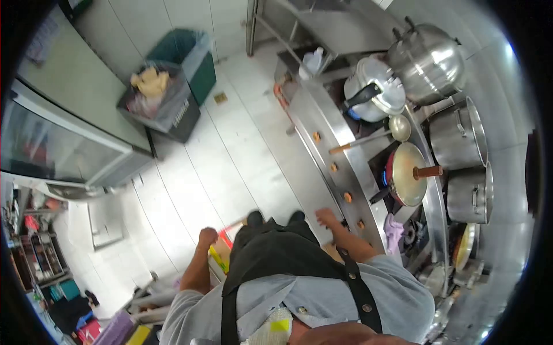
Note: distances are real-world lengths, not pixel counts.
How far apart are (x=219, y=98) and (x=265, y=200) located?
3.091ft

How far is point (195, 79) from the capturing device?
3.284ft

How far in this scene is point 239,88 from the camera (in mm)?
1381

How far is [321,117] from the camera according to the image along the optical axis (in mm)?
703

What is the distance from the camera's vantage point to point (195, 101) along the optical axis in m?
1.129

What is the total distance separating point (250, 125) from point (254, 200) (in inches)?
23.35

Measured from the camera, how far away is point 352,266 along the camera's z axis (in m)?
0.246

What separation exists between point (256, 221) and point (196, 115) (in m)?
0.917

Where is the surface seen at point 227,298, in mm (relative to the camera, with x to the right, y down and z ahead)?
(-60, 182, 205)

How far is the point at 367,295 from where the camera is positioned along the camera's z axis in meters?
0.171

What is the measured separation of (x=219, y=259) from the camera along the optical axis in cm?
119.6

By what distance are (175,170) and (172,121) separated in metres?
0.440

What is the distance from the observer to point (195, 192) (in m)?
1.240

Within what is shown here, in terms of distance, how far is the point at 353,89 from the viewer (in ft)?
2.016

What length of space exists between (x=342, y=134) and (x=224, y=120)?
95.9cm

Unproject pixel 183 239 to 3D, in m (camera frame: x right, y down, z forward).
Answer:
(-0.666, 0.509, 1.198)

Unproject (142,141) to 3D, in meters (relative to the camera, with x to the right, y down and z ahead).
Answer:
(-0.882, -0.227, 0.992)

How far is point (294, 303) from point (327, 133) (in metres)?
0.692
